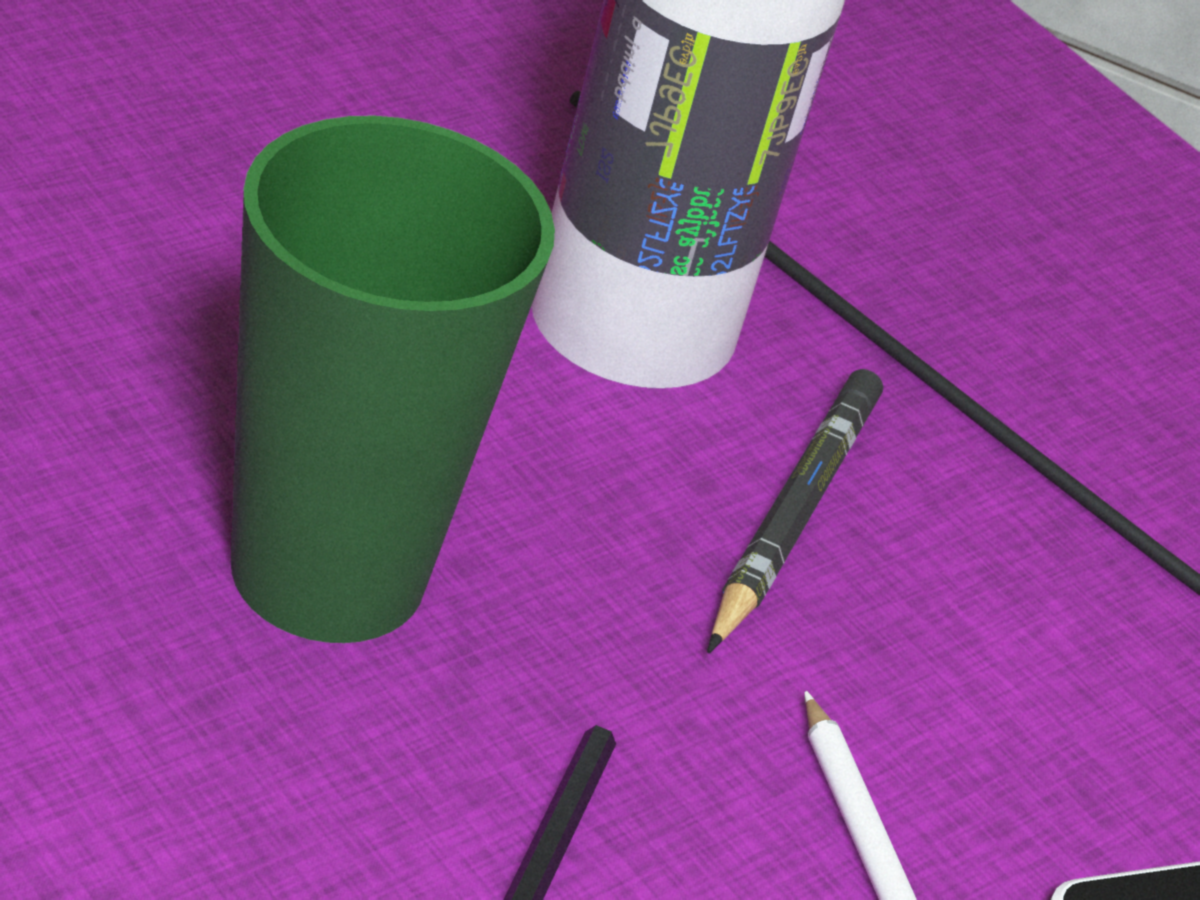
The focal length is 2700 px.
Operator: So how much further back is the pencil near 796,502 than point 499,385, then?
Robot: roughly 0.096 metres
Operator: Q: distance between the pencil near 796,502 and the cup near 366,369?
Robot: roughly 0.166 metres
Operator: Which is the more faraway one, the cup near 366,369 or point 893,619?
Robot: point 893,619
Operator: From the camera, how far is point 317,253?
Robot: roughly 0.633 metres
